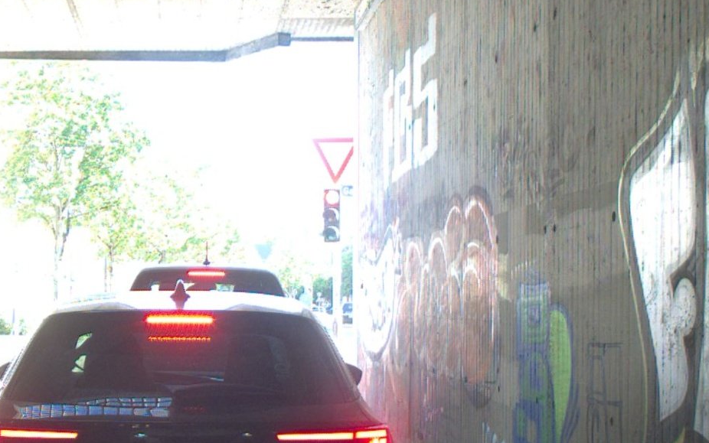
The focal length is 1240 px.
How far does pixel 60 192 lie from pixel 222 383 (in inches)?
1957

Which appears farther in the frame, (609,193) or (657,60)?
(609,193)

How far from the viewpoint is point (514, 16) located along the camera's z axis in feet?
28.3

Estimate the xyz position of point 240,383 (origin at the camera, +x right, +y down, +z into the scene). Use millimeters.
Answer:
(-406, 550, 4358)

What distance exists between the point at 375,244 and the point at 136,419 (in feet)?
34.0

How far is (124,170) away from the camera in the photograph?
55.0 metres

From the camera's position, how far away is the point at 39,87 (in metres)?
53.4

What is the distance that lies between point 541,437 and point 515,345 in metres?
0.85

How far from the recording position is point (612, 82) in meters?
6.68

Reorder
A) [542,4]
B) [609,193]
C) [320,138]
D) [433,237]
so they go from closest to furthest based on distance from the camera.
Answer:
[609,193] < [542,4] < [433,237] < [320,138]

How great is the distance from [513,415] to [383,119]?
605 centimetres

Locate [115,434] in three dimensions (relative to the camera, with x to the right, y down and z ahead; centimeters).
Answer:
(-83, 71, 423)

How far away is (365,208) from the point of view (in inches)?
608

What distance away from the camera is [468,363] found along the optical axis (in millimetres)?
9809

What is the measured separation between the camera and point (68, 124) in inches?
2142

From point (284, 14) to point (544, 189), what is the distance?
833 centimetres

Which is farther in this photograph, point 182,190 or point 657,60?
point 182,190

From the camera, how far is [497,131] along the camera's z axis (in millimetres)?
9010

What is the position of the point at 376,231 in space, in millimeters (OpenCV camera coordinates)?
(248, 117, 14511)

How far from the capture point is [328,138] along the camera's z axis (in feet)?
65.1

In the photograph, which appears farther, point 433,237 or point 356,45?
point 356,45

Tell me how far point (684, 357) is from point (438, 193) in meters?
5.44

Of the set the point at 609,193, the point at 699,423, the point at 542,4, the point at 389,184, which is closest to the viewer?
the point at 699,423
